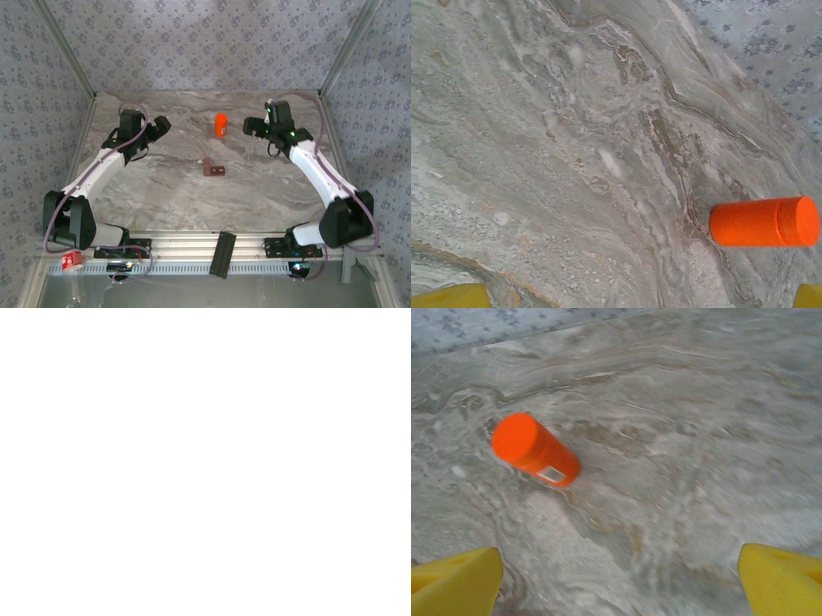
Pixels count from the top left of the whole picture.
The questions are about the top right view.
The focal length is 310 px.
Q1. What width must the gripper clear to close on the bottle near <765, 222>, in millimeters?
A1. 51

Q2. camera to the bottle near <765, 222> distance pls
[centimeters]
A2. 31.7

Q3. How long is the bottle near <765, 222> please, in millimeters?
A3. 119

